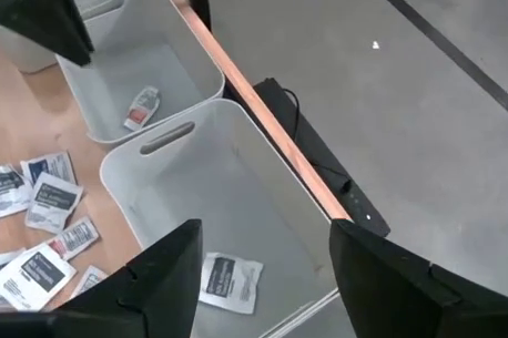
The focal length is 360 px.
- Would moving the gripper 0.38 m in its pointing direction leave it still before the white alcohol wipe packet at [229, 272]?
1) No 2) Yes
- 1
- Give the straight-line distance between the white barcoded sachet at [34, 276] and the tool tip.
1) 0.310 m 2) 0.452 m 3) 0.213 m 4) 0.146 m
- 1
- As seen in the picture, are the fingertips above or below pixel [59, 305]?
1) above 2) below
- 1
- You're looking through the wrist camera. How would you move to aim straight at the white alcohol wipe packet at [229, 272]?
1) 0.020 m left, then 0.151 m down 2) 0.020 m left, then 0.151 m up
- 1
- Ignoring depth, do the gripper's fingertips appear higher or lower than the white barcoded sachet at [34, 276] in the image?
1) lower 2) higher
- 2
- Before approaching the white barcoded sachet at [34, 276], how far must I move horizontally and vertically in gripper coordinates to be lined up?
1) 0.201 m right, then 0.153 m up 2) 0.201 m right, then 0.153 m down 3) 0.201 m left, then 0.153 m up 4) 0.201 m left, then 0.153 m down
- 4
